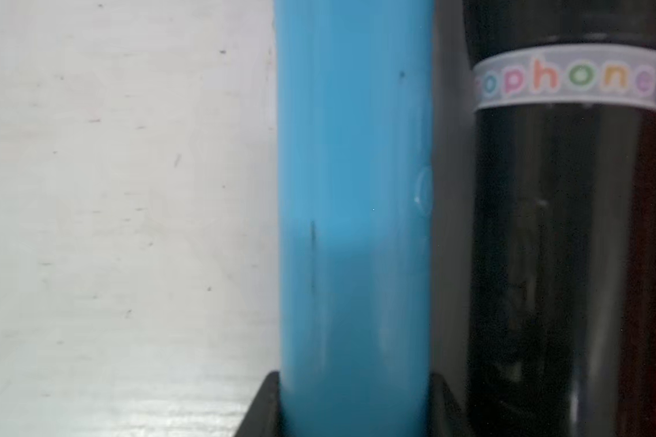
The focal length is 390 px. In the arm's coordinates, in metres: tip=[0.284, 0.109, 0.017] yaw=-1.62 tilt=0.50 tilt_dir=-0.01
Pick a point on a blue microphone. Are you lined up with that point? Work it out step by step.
Blue microphone: at (355, 131)
Spot straight below the gripper: (357, 395)
Offset right in the image: about -0.001 m
Offset up in the image: about 0.058 m
Image right, in the arm's axes = (cos(yaw), sin(yaw)) = (cos(-1.62), sin(-1.62)) = (-0.049, -0.999)
Image up, in the arm's axes = (-sin(yaw), cos(yaw)) = (0.999, -0.049)
Move = offset right * image right + offset up * image up = -0.001 * (-0.049, -0.999) + 0.058 * (0.999, -0.049) = (0.058, -0.002) m
Target = tip + move = (0.284, 0.109) + (0.058, -0.002) = (0.342, 0.107) m
Distance to move = sqrt(0.058^2 + (-0.002)^2) = 0.058 m
Lined up (within 0.02 m)? 0.058 >= 0.02, so no
